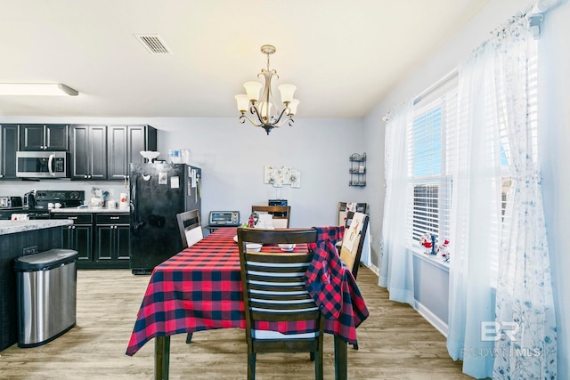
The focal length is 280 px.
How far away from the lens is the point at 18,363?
1.94m

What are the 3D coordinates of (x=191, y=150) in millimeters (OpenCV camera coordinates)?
(-1641, -684, 4832)

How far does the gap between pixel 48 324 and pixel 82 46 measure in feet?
7.65

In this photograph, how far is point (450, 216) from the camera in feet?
7.25

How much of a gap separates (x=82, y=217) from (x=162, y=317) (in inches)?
144

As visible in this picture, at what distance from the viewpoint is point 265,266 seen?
133 centimetres

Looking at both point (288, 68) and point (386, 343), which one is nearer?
point (386, 343)

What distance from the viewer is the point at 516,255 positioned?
143 centimetres

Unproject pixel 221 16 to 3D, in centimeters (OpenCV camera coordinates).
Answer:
(-46, -124, 198)

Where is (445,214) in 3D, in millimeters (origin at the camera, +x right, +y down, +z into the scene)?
(1408, 211, 2424)

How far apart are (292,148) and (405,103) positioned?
2.24 meters

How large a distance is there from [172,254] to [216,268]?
9.50ft

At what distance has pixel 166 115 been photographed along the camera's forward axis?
4695 millimetres

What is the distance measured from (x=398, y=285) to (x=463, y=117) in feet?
5.95

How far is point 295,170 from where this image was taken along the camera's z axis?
15.9ft

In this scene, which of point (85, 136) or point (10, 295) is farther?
point (85, 136)

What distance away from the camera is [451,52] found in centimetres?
228

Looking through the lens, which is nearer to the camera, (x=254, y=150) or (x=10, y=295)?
(x=10, y=295)

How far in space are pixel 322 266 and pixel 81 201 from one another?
16.2 feet

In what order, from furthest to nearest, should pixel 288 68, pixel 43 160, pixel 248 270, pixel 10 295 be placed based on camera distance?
pixel 43 160 > pixel 288 68 > pixel 10 295 > pixel 248 270

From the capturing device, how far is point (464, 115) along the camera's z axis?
1977 mm

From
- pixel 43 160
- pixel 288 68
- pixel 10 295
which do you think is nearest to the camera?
pixel 10 295

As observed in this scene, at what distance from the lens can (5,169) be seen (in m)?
4.44
